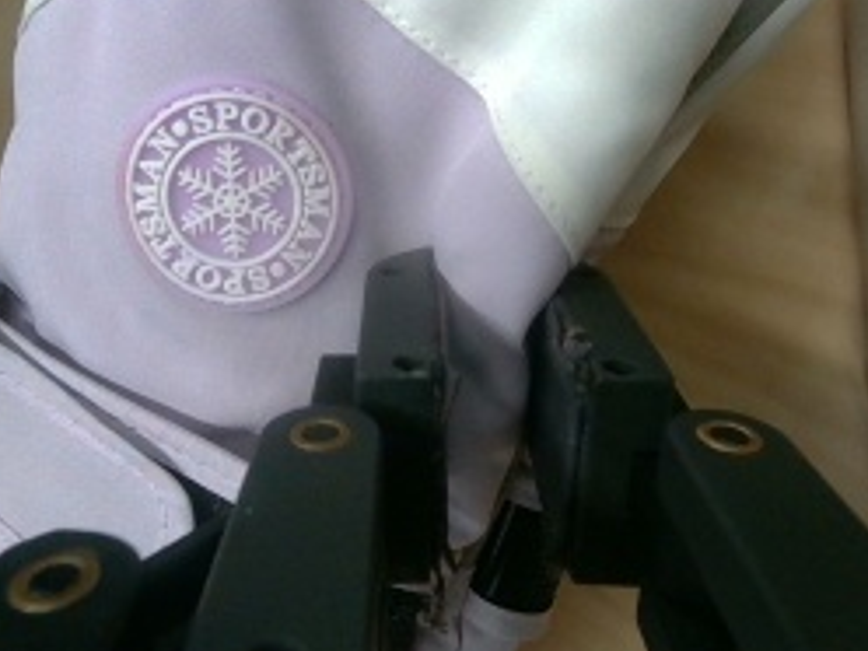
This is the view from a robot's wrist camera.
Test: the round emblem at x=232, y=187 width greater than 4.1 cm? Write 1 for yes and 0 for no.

0

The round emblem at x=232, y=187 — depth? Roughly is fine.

10 cm.

